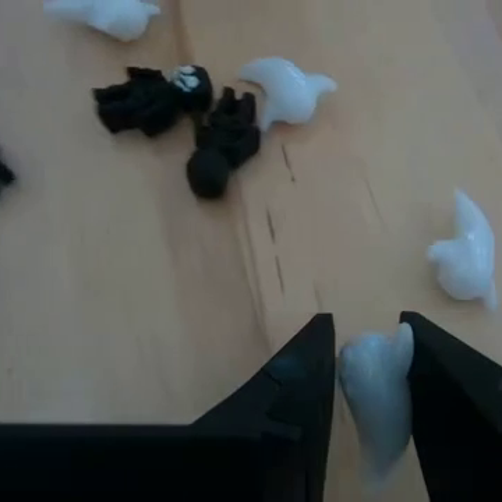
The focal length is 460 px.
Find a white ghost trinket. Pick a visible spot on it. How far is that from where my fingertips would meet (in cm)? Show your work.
Where the fingertips would meet: pixel (364, 331), depth: about 10.9 cm
White ghost trinket: pixel (377, 354), depth: about 9.7 cm
Ahead = object depth - fingertip depth = 9.7 - 10.9 = -1.2 cm
Right of the fingertips: about 0.1 cm
Down from the fingertips: about 0.3 cm
Distance = sqrt(ahead^2 + right^2 + down^2) = sqrt((-1.2)^2 + 0.1^2 + 0.3^2) = 1.2 cm
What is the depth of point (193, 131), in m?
0.14
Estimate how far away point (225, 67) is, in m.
0.15
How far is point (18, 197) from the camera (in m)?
0.13
